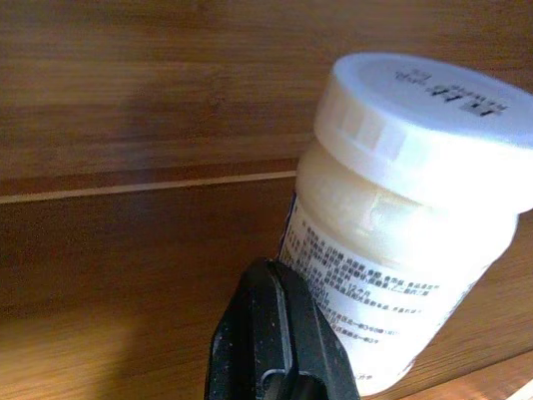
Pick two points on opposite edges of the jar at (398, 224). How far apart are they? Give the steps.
Real size ≈ 4.9 cm
Edge pixels: (295, 185), (492, 261)
Size in the image = √((492 - 295)² + (261 - 185)²) = 211 px
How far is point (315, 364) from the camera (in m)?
0.071
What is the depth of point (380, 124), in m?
0.073
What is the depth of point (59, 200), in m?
0.199
